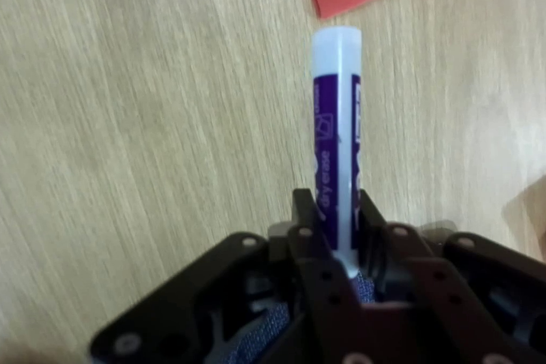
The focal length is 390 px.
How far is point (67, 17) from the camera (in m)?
0.22
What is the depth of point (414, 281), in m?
0.10
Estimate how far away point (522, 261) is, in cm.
11.1
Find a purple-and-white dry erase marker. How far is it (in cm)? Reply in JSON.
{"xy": [334, 112], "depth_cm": 13.7}
